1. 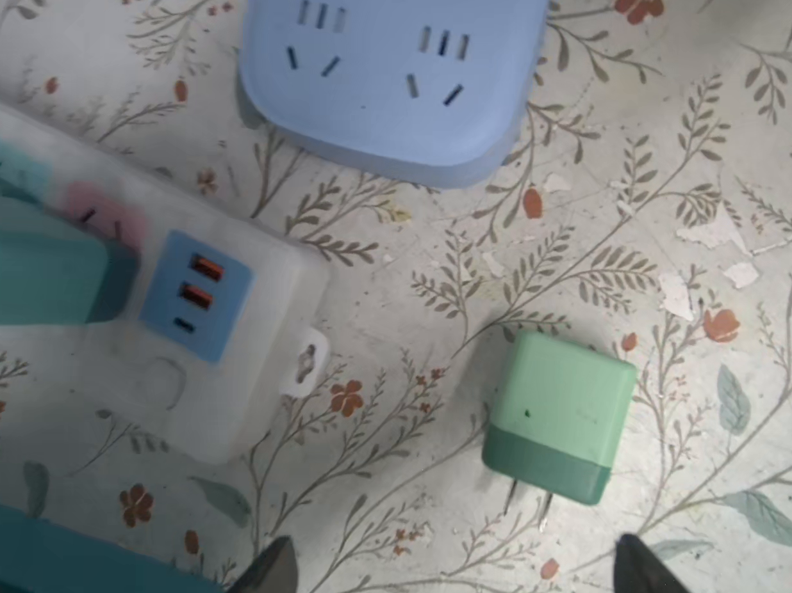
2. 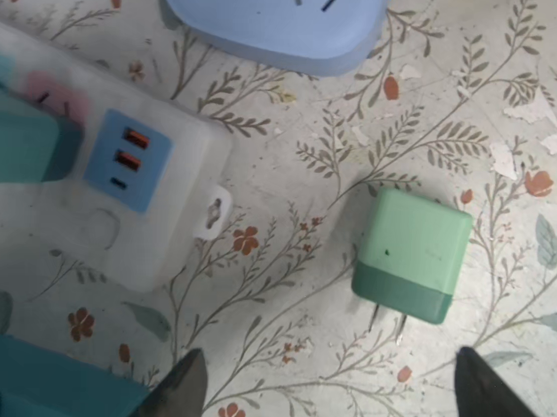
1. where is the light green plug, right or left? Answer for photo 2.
right
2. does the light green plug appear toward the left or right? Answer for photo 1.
right
